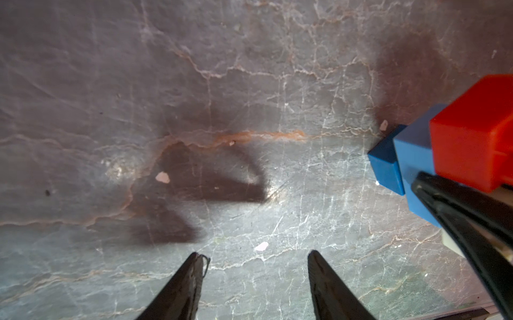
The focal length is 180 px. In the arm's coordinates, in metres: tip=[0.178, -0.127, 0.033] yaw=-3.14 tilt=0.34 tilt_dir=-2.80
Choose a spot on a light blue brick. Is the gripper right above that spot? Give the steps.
Light blue brick: pixel (413, 165)
Going straight down, the gripper lands at: (243, 229)
Gap right in the image ≈ 0.089 m
Gap up in the image ≈ 0.042 m
Image right, in the arm's axes = (cos(yaw), sin(yaw)) = (cos(-3.14), sin(-3.14)) = (-1.000, -0.002)
Image up, in the arm's axes = (-sin(yaw), cos(yaw)) = (0.002, -1.000)
Move = gap right × image right + gap up × image up = 0.089 × (-1.000, -0.002) + 0.042 × (0.002, -1.000) = (-0.089, -0.042) m
Target = tip + move = (0.178, -0.127) + (-0.089, -0.042) = (0.089, -0.169) m
Length of the move = √((-0.089)² + (-0.042)²) = 0.098 m
Lined up (within 0.02 m)? 0.098 ≥ 0.02, so no
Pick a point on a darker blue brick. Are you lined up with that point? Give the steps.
Darker blue brick: pixel (385, 163)
Going straight down, the gripper lands at: (243, 229)
Gap right in the image ≈ 0.091 m
Gap up in the image ≈ 0.037 m
Image right, in the arm's axes = (cos(yaw), sin(yaw)) = (cos(-3.14), sin(-3.14)) = (-1.000, -0.002)
Image up, in the arm's axes = (-sin(yaw), cos(yaw)) = (0.002, -1.000)
Move = gap right × image right + gap up × image up = 0.091 × (-1.000, -0.002) + 0.037 × (0.002, -1.000) = (-0.091, -0.037) m
Target = tip + move = (0.178, -0.127) + (-0.091, -0.037) = (0.087, -0.164) m
Length of the move = √((-0.091)² + (-0.037)²) = 0.098 m
Lined up (within 0.02 m)? 0.098 ≥ 0.02, so no
